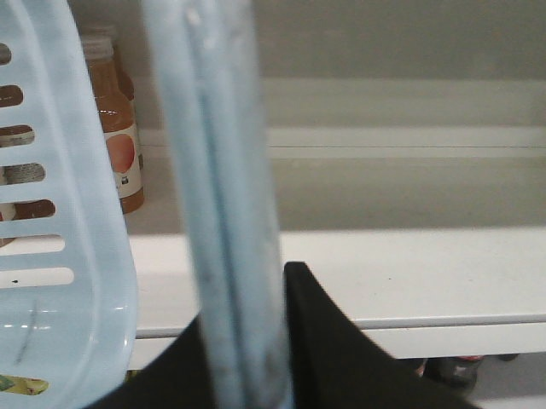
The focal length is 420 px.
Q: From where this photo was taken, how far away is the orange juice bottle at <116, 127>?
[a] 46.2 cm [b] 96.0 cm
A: a
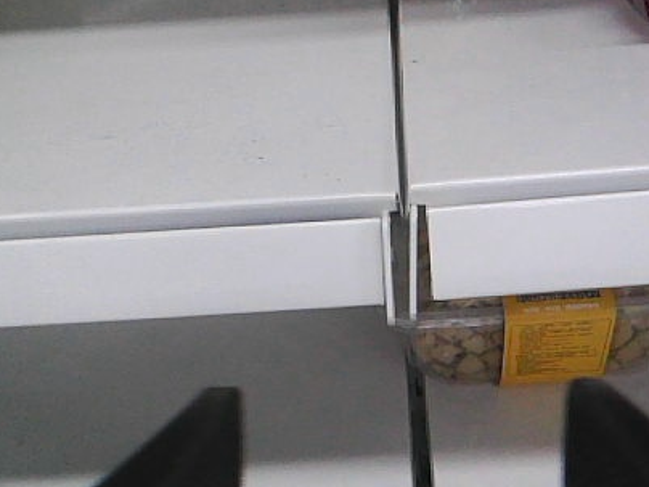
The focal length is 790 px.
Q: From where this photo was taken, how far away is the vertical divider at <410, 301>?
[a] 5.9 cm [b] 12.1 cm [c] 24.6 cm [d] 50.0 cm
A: c
